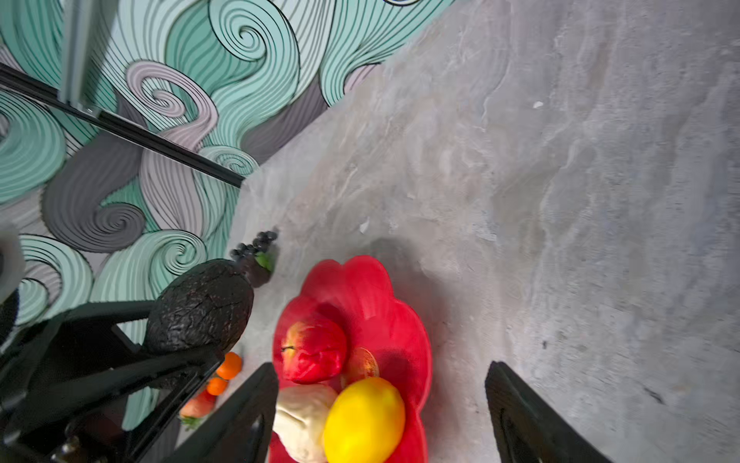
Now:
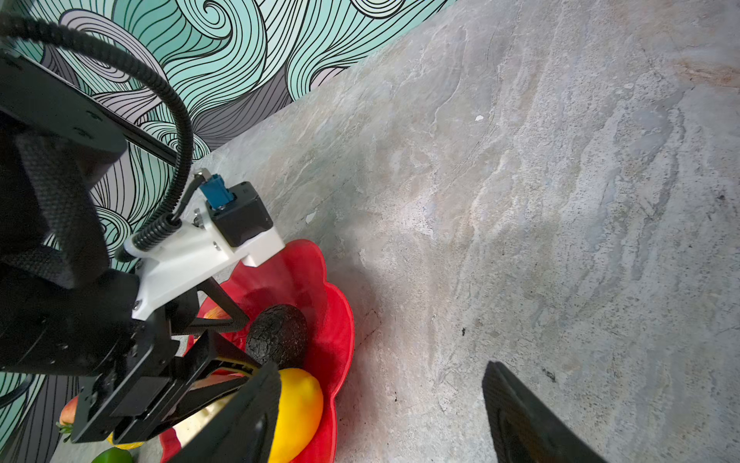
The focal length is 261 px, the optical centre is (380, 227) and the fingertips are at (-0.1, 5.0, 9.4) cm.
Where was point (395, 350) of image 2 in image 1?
[470, 362]
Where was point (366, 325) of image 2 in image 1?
[436, 336]
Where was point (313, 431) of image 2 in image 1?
[398, 438]
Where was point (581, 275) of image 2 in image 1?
[687, 283]
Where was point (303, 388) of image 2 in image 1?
[385, 398]
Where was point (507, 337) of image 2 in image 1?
[598, 352]
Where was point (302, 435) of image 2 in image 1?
[390, 441]
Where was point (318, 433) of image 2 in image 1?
[403, 439]
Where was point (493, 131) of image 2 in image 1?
[556, 118]
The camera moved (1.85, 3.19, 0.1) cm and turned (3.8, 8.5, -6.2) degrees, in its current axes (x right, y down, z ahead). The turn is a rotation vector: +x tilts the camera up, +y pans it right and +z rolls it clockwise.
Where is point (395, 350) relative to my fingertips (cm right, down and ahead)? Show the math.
Match in image 1: (470, 362)
Lens distortion: small
Corrected for the turn = (470, 362) rotated by (-3.8, -8.5, 6.2) degrees = (415, 386)
Disparity in y = 386 - 350 = 36 px
Pixels from centre = 386 - 227 = 159 px
Depth = (focal length * move down - pixels from centre * move ahead) / disparity = (261 * 3.19 - 159 * 0.1) / 36 = (832.59 - 15.9) / 36 = 816.69 / 36 = 22.7 cm
Right of the camera ≈ 1.3 cm
Down from the camera ≈ 10.1 cm
From the fingertips = (right, down, depth) - fingertips = (1.3, 10.1, 22.7) - (-0.1, 5.0, 9.4) = (1.4, 5.1, 13.3) cm
Between the fingers? no
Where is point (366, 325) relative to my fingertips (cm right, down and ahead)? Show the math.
Match in image 1: (436, 336)
Lens distortion: small
Corrected for the turn = (436, 336) rotated by (-3.8, -8.5, 6.2) degrees = (385, 358)
Disparity in y = 358 - 325 = 33 px
Pixels from centre = 358 - 227 = 131 px
Depth = (focal length * move down - pixels from centre * move ahead) / disparity = (261 * 3.19 - 131 * 0.1) / 33 = (832.59 - 13.1) / 33 = 819.49 / 33 = 24.8 cm
Right of the camera ≈ -1.3 cm
Down from the camera ≈ 8.7 cm
From the fingertips = (right, down, depth) - fingertips = (-1.3, 8.7, 24.8) - (-0.1, 5.0, 9.4) = (-1.2, 3.7, 15.4) cm
Between the fingers? no
